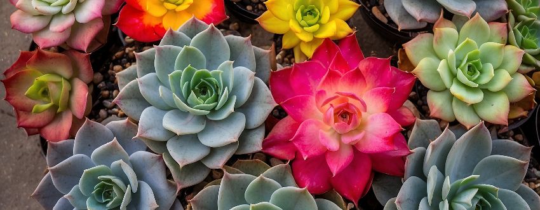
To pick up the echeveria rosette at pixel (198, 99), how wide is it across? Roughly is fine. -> 112 millimeters
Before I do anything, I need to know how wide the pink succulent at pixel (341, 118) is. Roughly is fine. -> 113 millimeters
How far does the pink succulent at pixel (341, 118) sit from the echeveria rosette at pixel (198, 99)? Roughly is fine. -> 107 millimeters
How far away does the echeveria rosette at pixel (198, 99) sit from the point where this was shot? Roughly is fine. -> 513 millimeters
